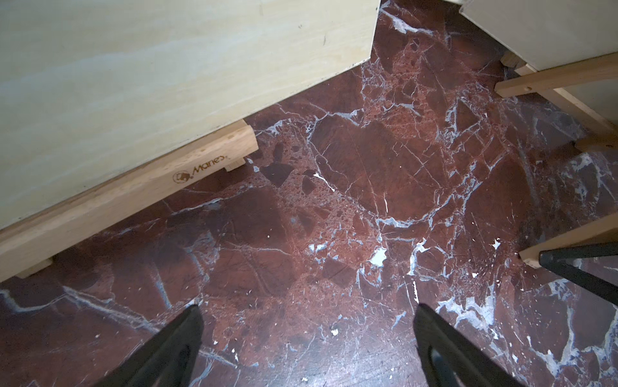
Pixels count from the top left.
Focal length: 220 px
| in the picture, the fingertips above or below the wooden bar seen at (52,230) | Below. |
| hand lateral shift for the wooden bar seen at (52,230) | 14.1cm to the left. |
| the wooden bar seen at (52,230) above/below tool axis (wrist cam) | 1.7cm up. |
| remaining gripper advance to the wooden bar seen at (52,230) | 3.6cm. |
